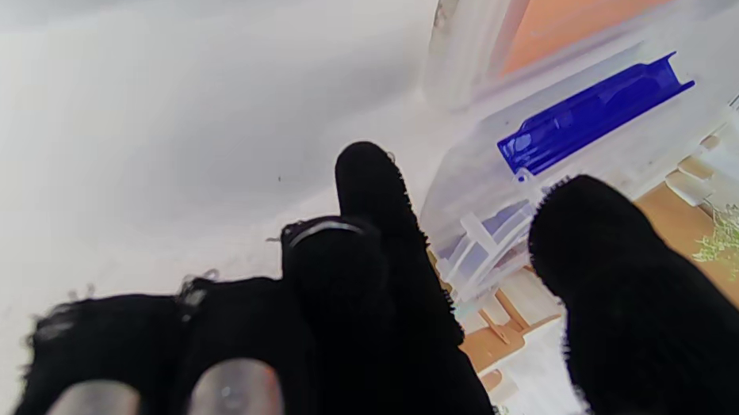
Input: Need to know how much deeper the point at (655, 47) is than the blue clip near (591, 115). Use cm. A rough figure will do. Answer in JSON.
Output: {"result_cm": 7}
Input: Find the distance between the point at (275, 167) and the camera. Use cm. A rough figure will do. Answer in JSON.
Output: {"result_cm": 19}
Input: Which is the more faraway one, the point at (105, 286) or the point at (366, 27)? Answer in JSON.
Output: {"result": "point at (105, 286)"}
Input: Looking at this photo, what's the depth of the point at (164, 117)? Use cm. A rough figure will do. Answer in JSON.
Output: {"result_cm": 14}
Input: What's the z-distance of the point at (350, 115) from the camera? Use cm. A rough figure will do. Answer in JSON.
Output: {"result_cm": 19}
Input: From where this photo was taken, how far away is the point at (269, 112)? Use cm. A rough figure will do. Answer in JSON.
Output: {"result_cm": 17}
